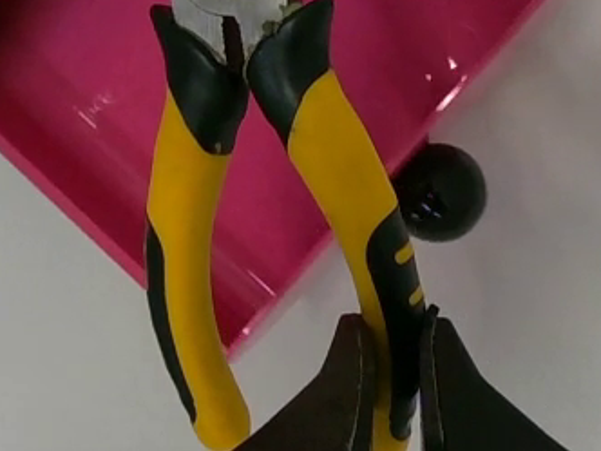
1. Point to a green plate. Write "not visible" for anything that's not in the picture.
not visible
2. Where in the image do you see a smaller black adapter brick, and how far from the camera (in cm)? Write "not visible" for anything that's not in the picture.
not visible
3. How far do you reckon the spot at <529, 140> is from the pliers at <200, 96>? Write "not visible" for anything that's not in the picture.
approx 17.5cm
